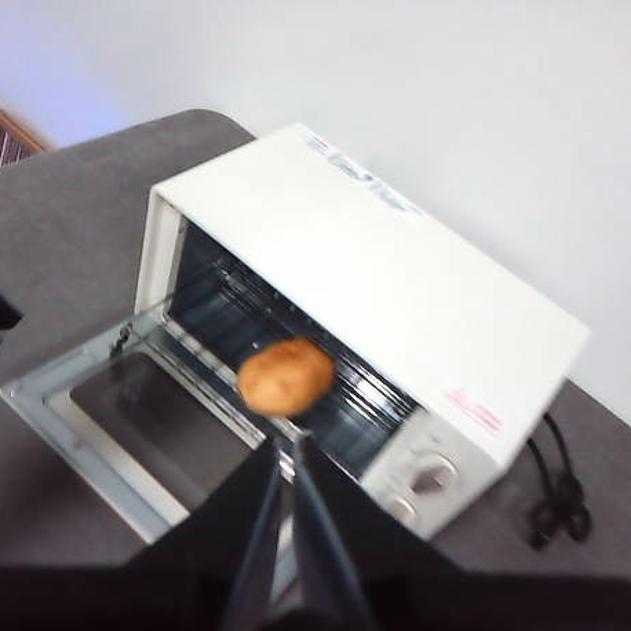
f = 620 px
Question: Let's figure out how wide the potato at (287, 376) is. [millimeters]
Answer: 83 mm

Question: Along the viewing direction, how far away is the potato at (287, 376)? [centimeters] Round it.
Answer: 52 cm

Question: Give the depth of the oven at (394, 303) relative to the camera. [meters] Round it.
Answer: 0.50 m

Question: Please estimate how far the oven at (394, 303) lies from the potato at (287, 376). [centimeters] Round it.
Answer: 11 cm

